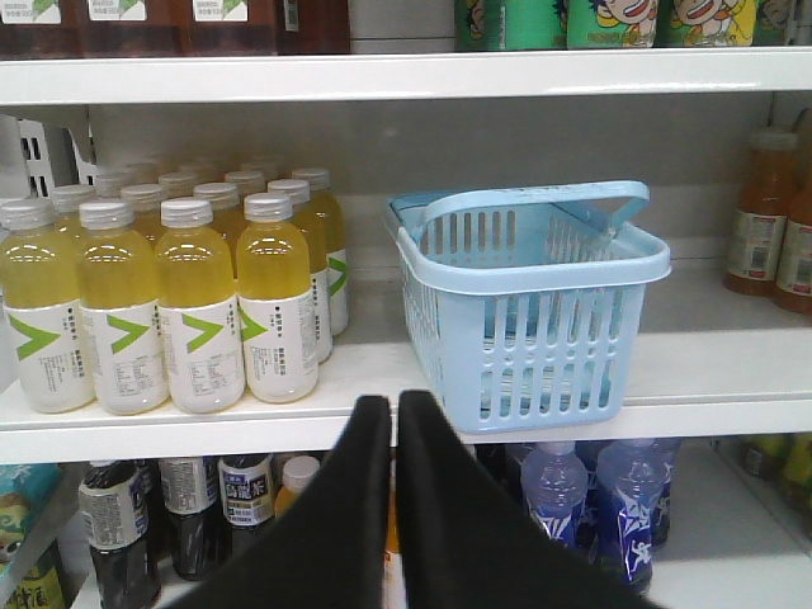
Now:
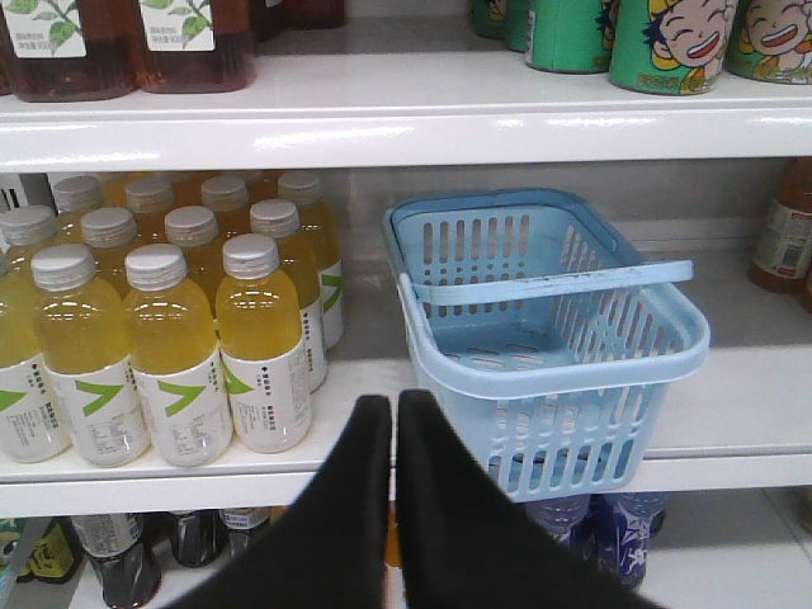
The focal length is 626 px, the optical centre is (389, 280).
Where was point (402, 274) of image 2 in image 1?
[401, 228]
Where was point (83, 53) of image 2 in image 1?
[143, 18]
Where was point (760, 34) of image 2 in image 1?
[685, 10]
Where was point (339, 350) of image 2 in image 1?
[344, 338]
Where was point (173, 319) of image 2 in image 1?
[198, 260]
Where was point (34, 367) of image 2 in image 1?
[70, 311]
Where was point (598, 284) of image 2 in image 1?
[565, 195]
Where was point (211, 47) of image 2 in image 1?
[244, 18]
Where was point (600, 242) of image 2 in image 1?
[576, 217]
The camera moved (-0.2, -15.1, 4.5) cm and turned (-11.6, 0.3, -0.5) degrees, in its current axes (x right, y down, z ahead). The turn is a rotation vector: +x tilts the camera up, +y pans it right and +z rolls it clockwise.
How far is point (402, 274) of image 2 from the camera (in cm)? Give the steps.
In image 1: (401, 228)
Lens distortion: small
Corrected for the turn = (401, 228) rotated by (11.6, -0.3, 0.5) degrees = (399, 96)
Disparity in y = 96 - 274 = -178 px
Pixels from centre = 96 - 280 = -184 px
Depth = (focal length * move down - pixels from centre * move ahead) / disparity = (626 * (-15.1) - (-184) * 4.5) / (-178) = (-9452.6 - (-828)) / (-178) = -8624.6 / (-178) = 48.5 cm
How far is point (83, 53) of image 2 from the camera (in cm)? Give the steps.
In image 1: (143, 18)
Lens distortion: small
Corrected for the turn = (143, 18) rotated by (11.6, -0.3, 0.5) degrees = (113, -151)
Disparity in y = -151 - 53 = -204 px
Pixels from centre = -151 - 280 = -431 px
Depth = (focal length * move down - pixels from centre * move ahead) / disparity = (626 * (-15.1) - (-431) * 4.5) / (-204) = (-9452.6 - (-1939.5)) / (-204) = -7513.1 / (-204) = 36.8 cm
